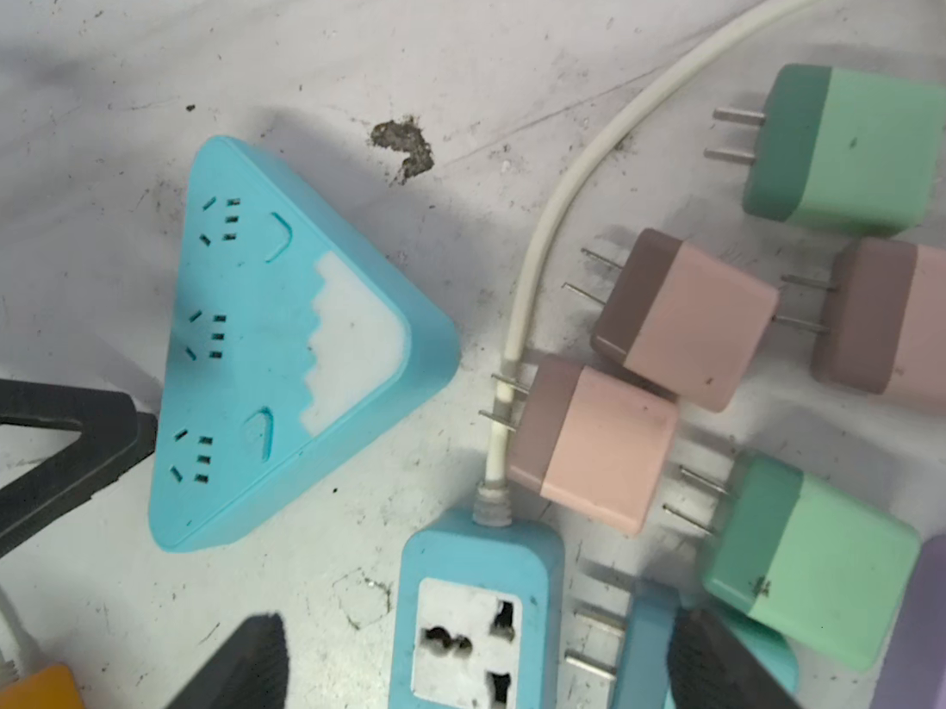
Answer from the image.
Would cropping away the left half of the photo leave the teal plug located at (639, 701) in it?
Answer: yes
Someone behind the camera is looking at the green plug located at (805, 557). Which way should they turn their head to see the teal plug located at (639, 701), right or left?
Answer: left
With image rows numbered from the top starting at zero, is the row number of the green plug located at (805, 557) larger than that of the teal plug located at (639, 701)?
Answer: no
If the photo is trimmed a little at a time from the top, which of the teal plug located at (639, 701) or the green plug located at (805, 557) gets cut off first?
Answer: the green plug
